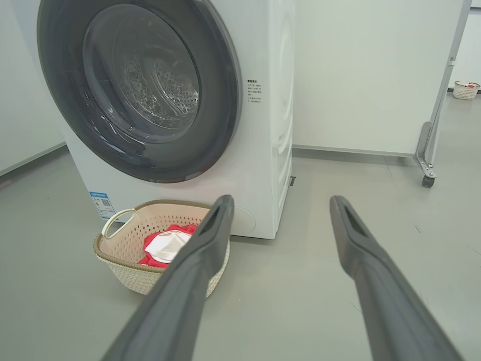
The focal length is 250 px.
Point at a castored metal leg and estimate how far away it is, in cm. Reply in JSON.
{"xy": [426, 129], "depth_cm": 101.3}
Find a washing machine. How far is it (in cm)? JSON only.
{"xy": [168, 70], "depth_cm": 52.0}
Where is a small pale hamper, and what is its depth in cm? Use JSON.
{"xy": [137, 277], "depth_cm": 52.5}
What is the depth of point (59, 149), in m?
1.30
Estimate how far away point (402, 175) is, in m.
1.09
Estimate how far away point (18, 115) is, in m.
1.02
